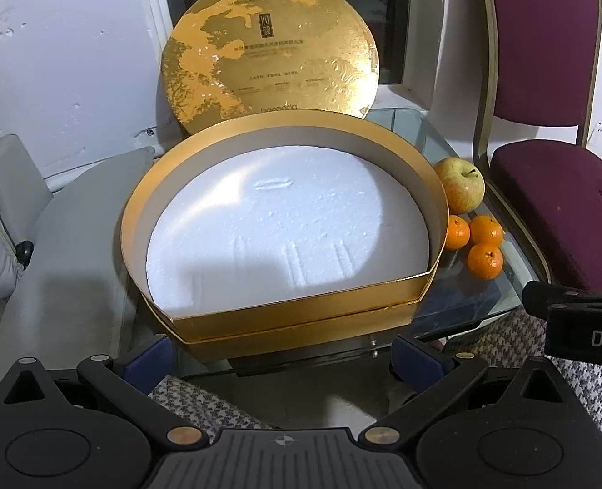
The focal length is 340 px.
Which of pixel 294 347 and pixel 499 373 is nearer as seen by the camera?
pixel 499 373

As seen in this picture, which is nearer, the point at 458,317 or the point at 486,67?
the point at 458,317

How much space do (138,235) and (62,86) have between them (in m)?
0.38

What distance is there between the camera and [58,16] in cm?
35.3

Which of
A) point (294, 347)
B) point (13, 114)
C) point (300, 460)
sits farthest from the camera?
point (13, 114)

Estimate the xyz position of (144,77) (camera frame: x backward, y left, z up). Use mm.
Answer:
(-493, 270, 295)

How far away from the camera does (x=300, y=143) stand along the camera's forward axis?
1.673ft

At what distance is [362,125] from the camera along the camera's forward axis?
0.45 meters

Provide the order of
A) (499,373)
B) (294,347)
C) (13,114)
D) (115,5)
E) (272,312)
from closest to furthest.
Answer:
1. (499,373)
2. (272,312)
3. (294,347)
4. (115,5)
5. (13,114)

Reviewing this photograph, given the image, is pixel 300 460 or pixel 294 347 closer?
pixel 300 460

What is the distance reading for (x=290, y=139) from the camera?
0.51 metres

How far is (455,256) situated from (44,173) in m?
0.79

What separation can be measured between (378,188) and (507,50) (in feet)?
1.31

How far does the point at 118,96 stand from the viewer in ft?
1.66

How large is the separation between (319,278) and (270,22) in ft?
1.42

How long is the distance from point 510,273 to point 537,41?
47.4 centimetres

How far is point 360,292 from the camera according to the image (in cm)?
27.2

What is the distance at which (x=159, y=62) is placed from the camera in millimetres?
482

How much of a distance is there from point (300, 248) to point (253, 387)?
1.455ft

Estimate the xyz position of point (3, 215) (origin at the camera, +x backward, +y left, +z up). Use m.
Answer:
(-0.450, 0.558, 0.060)

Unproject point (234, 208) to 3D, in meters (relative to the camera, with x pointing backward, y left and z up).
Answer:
(-0.435, 0.087, 0.047)

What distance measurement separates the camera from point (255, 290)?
0.35 metres

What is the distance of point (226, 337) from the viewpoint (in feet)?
0.95
